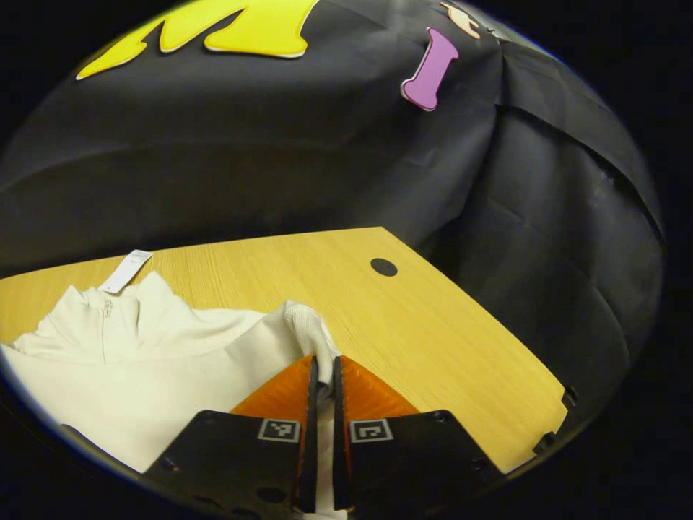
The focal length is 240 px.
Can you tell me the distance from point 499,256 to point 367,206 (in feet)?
1.49

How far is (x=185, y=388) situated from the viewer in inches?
5.21

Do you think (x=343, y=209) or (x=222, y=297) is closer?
(x=222, y=297)

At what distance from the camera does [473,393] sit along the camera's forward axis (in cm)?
20.2

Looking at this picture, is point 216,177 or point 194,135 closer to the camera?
point 194,135

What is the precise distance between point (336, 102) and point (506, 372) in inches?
20.54

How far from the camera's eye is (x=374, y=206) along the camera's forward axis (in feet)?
1.60

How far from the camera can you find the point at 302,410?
0.07 meters

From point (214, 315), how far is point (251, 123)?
27.0cm

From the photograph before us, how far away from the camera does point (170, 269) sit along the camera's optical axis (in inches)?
9.18

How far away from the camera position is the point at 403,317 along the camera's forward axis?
289 mm

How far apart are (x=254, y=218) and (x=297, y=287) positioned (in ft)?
0.50

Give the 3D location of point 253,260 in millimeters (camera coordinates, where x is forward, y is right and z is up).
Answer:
(301, -128, 0)

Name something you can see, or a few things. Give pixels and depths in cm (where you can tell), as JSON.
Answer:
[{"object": "sleeve", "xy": [311, 328]}, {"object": "cream garment", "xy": [159, 354], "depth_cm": 14.6}, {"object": "wooden table", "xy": [434, 332], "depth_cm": 27.8}]

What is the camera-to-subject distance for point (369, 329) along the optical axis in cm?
25.7

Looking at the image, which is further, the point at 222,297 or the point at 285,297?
the point at 285,297

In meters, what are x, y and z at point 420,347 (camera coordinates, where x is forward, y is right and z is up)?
(0.250, 0.090, -0.118)

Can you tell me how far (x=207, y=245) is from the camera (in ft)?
0.96
